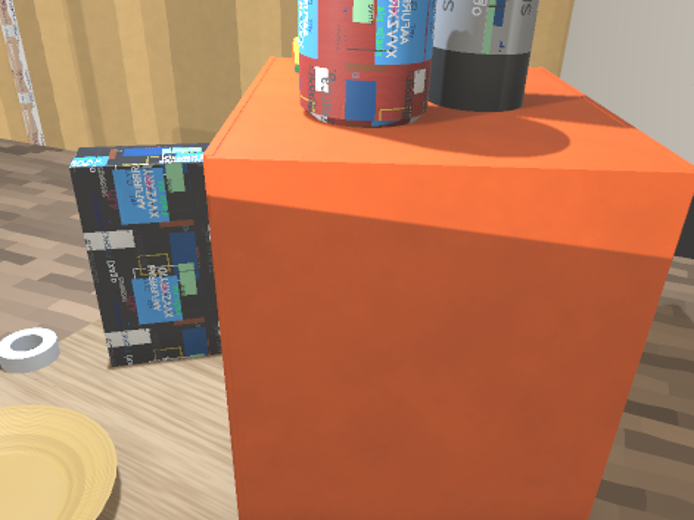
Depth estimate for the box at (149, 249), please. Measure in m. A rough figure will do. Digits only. 0.61
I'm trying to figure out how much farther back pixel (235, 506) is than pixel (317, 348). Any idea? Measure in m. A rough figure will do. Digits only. 0.12
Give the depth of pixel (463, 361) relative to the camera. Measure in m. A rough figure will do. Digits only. 0.39
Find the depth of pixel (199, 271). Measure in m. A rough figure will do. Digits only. 0.64
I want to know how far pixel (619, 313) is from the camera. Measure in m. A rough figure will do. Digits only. 0.37
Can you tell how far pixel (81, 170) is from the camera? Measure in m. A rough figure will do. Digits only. 0.56
